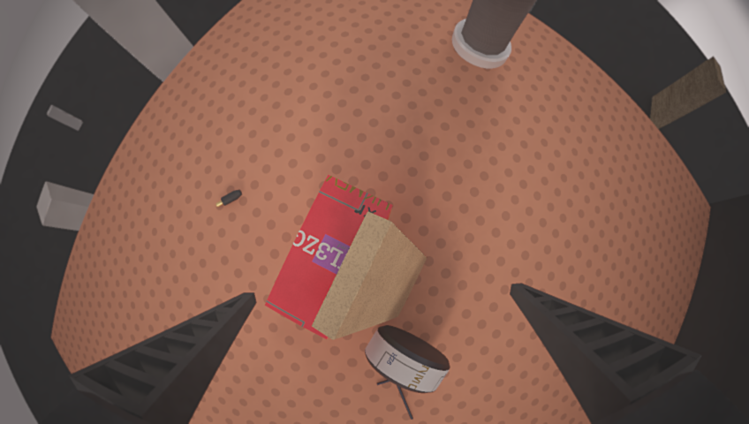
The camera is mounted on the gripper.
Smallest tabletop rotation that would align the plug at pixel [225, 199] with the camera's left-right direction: 25°
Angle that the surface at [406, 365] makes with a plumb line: 78°
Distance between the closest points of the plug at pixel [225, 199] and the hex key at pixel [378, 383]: 27.9 centimeters
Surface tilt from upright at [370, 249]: 72°
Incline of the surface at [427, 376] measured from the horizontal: 21°
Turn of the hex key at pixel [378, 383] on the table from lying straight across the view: 70°
